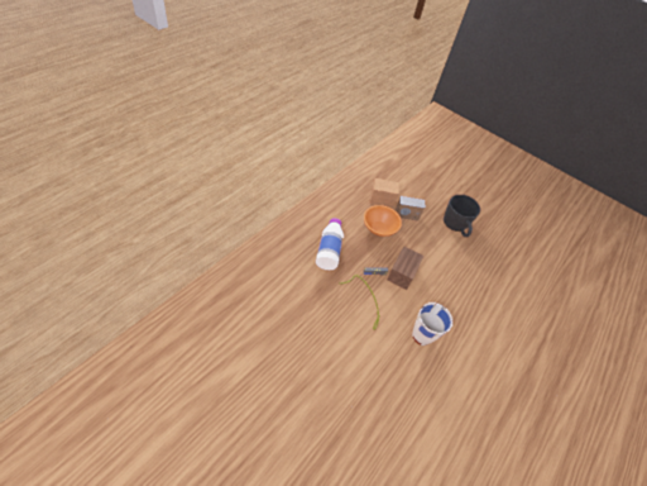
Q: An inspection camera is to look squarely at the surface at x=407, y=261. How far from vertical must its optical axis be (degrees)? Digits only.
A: 0
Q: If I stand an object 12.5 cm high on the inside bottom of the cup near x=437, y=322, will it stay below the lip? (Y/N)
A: N
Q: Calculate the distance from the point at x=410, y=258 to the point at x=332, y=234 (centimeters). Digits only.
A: 18.7
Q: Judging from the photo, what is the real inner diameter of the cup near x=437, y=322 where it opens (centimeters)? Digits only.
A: 6.4
